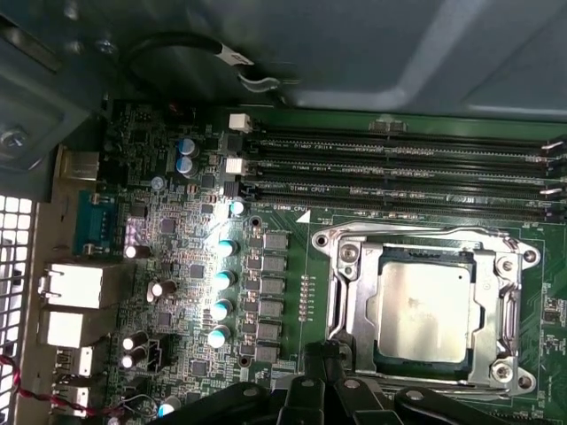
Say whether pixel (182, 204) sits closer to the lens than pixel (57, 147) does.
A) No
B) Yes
A
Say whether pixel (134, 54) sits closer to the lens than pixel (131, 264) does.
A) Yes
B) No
A
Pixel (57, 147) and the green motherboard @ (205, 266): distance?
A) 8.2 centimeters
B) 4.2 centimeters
A
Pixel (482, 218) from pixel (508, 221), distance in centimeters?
1.2 centimeters
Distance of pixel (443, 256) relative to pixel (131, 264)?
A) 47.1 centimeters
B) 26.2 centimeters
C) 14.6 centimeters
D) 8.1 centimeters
C
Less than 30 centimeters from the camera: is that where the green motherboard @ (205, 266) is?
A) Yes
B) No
A
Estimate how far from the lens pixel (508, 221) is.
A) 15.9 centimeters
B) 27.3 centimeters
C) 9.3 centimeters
A
